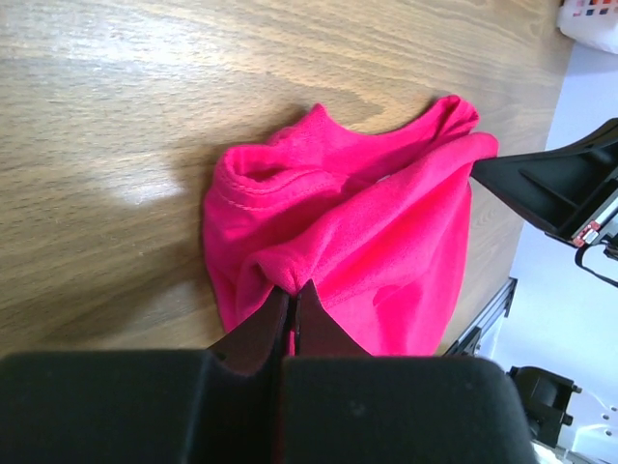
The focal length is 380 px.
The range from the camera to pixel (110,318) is 0.129 metres.
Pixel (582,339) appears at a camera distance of 0.726 metres.
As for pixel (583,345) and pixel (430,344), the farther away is pixel (583,345).
